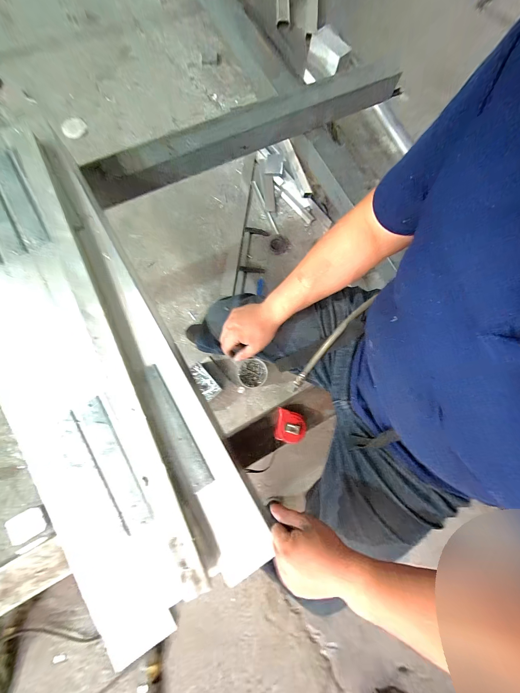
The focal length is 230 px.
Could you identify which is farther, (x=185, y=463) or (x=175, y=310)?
(x=175, y=310)

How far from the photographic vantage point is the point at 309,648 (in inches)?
33.68

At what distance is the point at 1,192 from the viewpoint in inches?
19.15

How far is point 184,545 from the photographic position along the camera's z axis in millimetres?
377

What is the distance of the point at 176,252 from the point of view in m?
1.068

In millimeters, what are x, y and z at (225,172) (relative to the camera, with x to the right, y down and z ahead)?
(-176, -881, 1173)

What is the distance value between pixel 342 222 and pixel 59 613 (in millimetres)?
1469

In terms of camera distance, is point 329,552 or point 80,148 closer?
point 329,552

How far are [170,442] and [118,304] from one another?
11.35 inches

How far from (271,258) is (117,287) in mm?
806

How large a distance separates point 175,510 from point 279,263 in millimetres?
1040

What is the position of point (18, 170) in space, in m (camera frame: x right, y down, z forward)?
(-0.503, -0.367, 0.484)

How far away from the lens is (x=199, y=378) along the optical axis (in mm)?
950

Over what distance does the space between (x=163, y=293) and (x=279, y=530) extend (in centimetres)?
97.6

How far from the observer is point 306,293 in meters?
0.416

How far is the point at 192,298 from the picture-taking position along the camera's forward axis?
3.456ft

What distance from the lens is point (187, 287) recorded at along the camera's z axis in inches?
41.58

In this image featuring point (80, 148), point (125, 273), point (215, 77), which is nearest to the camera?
point (125, 273)

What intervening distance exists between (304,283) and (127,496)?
19.12 inches

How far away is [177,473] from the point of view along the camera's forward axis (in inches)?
16.17

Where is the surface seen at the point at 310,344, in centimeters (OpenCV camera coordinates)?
(10.2, -0.5, 47.1)

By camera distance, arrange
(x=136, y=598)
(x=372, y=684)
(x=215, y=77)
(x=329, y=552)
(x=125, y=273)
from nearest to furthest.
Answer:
(x=329, y=552)
(x=136, y=598)
(x=125, y=273)
(x=372, y=684)
(x=215, y=77)
